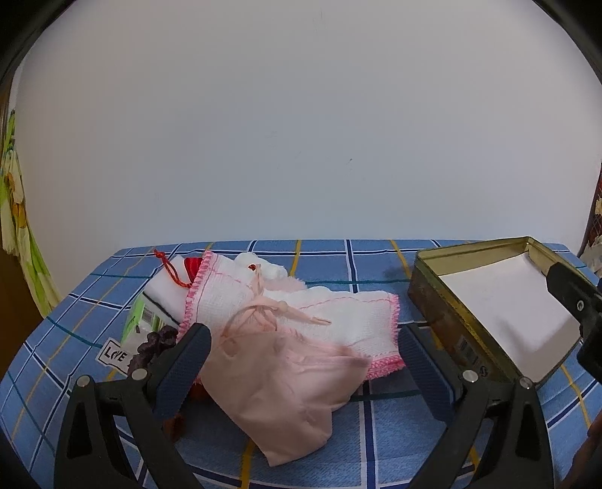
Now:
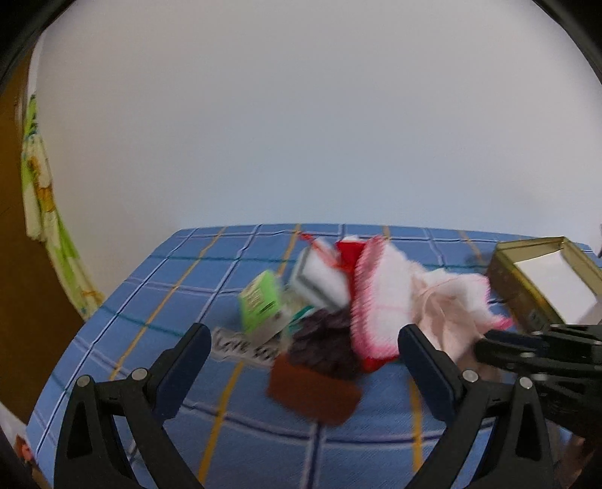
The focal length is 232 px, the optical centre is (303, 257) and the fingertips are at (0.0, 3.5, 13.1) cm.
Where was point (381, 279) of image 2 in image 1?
[205, 298]
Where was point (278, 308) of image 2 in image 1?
[137, 323]
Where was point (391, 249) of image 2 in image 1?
[230, 266]
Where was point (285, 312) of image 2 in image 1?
[143, 326]
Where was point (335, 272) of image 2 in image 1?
[178, 290]
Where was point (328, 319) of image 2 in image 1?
[165, 335]
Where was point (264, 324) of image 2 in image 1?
[130, 337]
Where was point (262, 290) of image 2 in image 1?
[134, 306]
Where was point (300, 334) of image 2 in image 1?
[142, 348]
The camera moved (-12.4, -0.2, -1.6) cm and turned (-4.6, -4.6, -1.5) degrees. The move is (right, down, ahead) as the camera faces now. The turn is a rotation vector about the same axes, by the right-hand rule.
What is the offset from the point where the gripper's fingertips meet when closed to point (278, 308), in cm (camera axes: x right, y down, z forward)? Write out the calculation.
In image 1: (137, 323)
Lens distortion: too large to triangulate
Depth ≈ 20.7 cm
Right of the camera = (x − centre x) × depth / focal length = (278 − 303) × 20.7 / 232 = -2.2 cm
Down from the camera = (y − centre y) × depth / focal length = (308 − 257) × 20.7 / 232 = 4.6 cm
Offset = (right, down, depth) − fingertips = (-2.2, 4.6, 20.7) − (0.0, 3.5, 13.1) = (-2.2, 1.1, 7.6) cm
Would closing now pinch that exact spot? no
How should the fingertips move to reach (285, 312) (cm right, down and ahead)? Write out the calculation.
In image 1: (143, 326)
Lens distortion: too large to triangulate
Depth ≈ 20.7 cm
Right of the camera = (x − centre x) × depth / focal length = (285 − 303) × 20.7 / 232 = -1.6 cm
Down from the camera = (y − centre y) × depth / focal length = (312 − 257) × 20.7 / 232 = 4.9 cm
Offset = (right, down, depth) − fingertips = (-1.6, 4.9, 20.7) − (0.0, 3.5, 13.1) = (-1.6, 1.4, 7.6) cm
Would closing now pinch that exact spot? no
